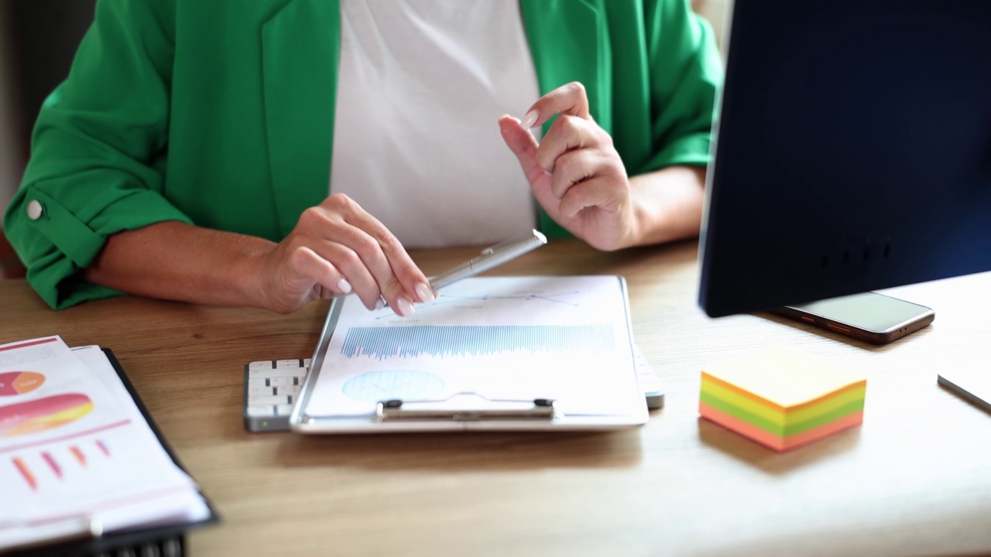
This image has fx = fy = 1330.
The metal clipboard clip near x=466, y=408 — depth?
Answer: 0.834 m
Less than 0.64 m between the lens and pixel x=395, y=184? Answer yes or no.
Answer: No
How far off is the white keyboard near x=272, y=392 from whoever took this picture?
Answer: 0.877 m
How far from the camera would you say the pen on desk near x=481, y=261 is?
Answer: 0.980 m
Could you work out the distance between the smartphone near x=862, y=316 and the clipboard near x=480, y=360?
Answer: 0.291 m
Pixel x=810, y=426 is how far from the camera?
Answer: 0.829 m
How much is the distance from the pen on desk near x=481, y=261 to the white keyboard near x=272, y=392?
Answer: 0.192 m
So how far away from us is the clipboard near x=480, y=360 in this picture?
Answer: 0.904 m
